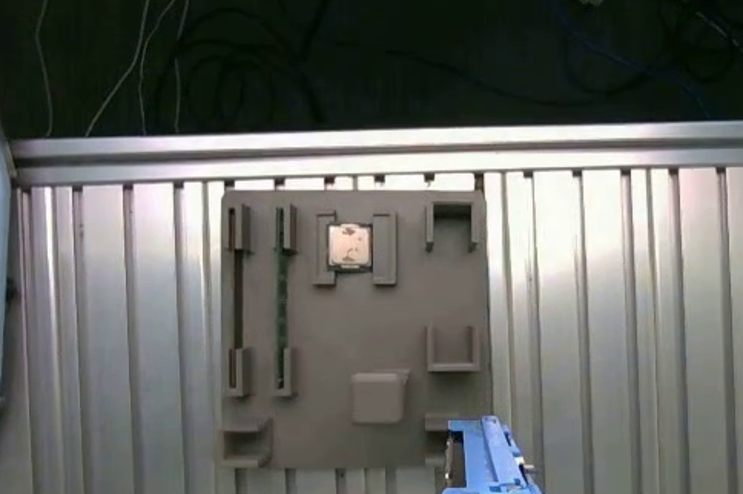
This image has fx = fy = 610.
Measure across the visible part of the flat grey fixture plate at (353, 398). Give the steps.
Real size ≈ 21.6 cm
Edge pixels: (356, 192), (356, 467)
Apparent size = 467 - 192 = 275 px
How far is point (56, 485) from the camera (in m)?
0.477
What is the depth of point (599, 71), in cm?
134.3
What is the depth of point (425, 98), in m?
1.327
